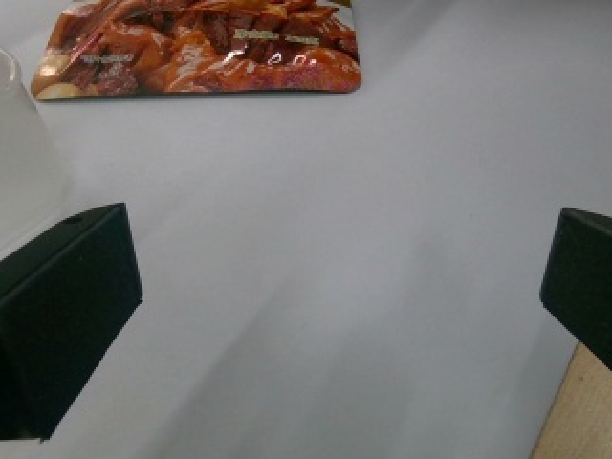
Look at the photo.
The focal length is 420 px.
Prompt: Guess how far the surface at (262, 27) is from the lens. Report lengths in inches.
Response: approx. 8.5in

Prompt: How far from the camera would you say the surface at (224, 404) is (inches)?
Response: approx. 4.9in

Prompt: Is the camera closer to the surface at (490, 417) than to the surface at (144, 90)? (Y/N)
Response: Y

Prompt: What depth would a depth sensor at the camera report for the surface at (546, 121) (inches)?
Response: approx. 7.5in

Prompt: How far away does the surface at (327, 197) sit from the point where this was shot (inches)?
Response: approx. 6.6in

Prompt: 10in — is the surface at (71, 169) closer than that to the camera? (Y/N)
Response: Y

